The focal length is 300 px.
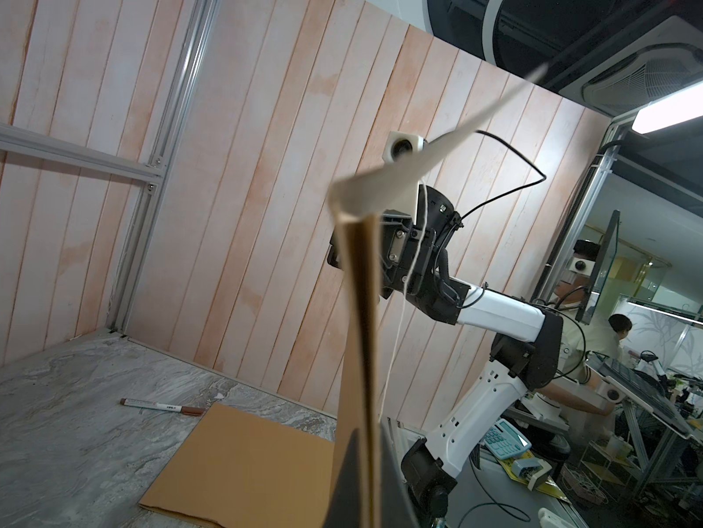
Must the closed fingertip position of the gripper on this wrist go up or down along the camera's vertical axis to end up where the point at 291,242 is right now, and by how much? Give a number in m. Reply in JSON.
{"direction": "up", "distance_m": 0.103}

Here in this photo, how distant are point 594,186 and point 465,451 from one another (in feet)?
2.225

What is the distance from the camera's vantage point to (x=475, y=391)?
1.680 ft

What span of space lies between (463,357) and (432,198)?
600mm

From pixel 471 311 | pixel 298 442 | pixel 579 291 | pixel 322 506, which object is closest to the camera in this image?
pixel 471 311

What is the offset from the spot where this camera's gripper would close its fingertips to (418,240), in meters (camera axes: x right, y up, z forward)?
(0.066, 0.075, 0.218)

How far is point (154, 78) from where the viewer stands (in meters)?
0.669

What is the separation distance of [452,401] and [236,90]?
961 mm

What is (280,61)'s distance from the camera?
742 mm

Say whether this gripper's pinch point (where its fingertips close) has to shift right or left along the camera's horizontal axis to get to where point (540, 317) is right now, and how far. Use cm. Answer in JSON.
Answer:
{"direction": "right", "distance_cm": 30.7}

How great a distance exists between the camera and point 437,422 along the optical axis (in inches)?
33.07

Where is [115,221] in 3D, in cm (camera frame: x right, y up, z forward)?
(-52.9, 9.0, 70.0)

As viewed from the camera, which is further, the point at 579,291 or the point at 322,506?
the point at 579,291

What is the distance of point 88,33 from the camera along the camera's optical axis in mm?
524

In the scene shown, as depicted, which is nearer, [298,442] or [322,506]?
[322,506]

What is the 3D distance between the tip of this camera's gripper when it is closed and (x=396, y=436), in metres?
0.775

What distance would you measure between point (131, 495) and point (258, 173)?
0.625 m

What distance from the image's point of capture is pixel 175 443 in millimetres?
520

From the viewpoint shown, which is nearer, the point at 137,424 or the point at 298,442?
the point at 137,424

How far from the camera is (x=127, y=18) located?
57.7cm

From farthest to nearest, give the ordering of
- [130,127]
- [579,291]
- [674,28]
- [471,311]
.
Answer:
[674,28] > [579,291] > [130,127] > [471,311]

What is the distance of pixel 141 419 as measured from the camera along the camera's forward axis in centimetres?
54.3

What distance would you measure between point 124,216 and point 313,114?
1.636ft

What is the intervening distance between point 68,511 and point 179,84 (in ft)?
2.474

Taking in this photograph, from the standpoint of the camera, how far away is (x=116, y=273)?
753 mm

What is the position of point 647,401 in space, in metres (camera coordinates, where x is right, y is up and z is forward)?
(0.539, -0.233, 0.497)

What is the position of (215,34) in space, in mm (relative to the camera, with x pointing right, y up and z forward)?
(-319, 506, 730)
